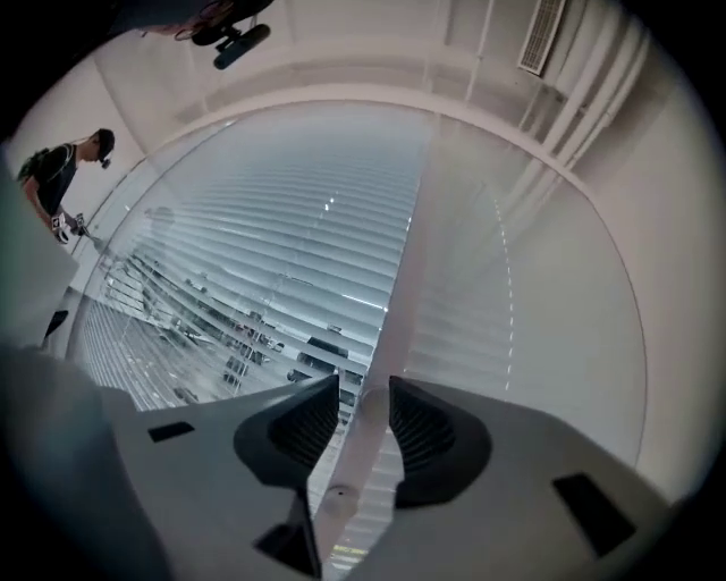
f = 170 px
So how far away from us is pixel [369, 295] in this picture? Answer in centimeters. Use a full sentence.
Measured from the camera, pixel [369, 295] is 22.5 cm away.
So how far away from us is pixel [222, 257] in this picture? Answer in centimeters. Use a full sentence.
Measured from the camera, pixel [222, 257] is 23.6 cm away.
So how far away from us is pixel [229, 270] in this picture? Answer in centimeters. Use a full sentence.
Measured from the camera, pixel [229, 270] is 22.8 cm away.
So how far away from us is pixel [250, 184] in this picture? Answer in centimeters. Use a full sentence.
Measured from the camera, pixel [250, 184] is 31.6 cm away.
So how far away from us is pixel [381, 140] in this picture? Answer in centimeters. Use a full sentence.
Measured from the camera, pixel [381, 140] is 44.9 cm away.
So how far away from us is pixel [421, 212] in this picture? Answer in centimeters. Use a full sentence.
Measured from the camera, pixel [421, 212] is 28.3 cm away.
